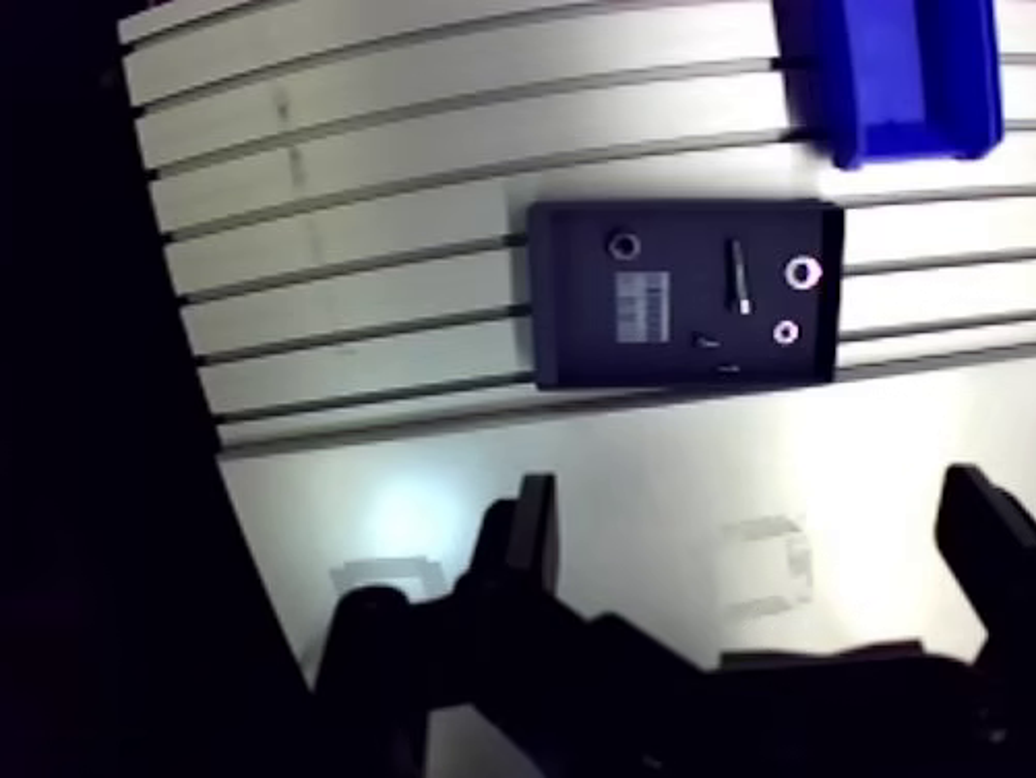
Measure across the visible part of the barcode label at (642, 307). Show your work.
Actual span ≈ 4.8 cm
Edges: (642, 274), (642, 342)
Span in the image = 342 - 274 = 68 px
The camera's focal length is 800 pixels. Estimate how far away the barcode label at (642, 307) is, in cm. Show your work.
Depth = focal length × actual span / span in the image = 800 × 4.8 / 68 = 56.5 cm
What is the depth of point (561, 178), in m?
0.52
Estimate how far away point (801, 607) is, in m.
0.64
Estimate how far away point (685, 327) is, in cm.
55.3
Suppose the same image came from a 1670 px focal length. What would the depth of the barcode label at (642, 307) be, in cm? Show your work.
Depth = focal length × actual span / span in the image = 1670 × 4.8 / 68 = 117.9 cm
